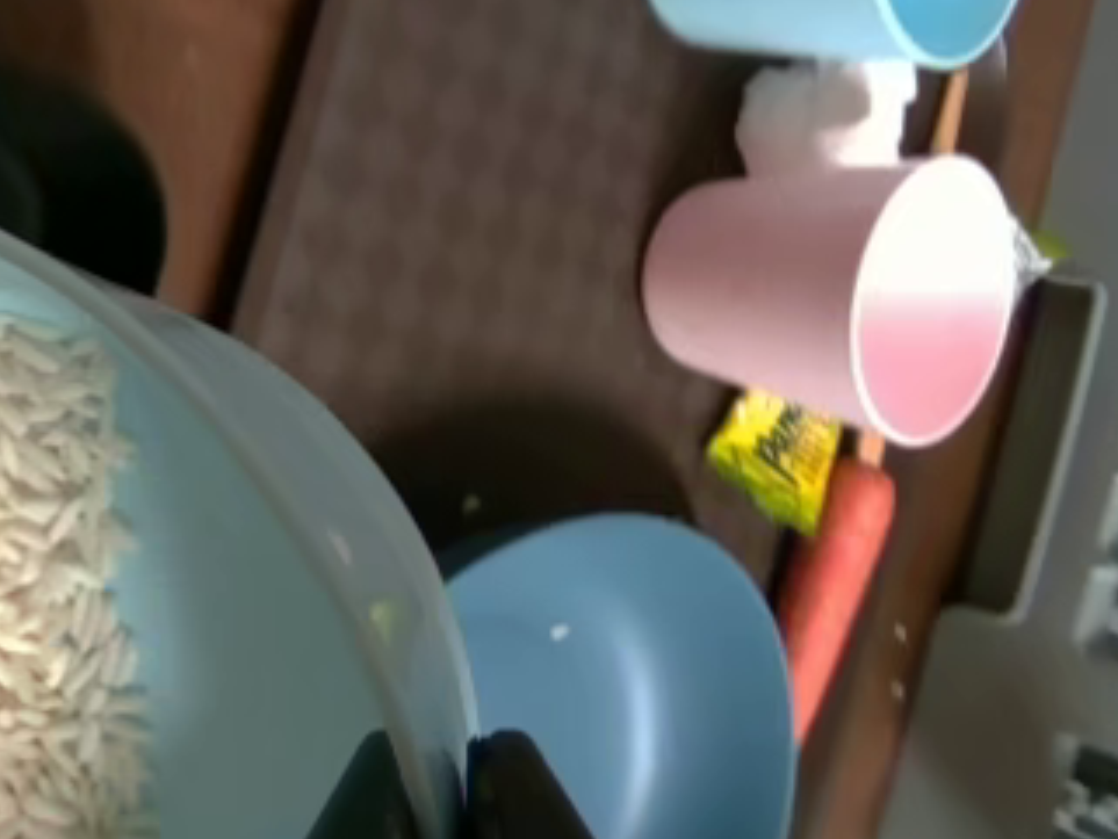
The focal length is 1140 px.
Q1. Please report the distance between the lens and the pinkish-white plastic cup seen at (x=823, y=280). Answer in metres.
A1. About 0.281 m

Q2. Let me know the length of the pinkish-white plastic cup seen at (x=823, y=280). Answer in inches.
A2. About 4.0 in

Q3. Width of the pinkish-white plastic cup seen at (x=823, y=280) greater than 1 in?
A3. Yes

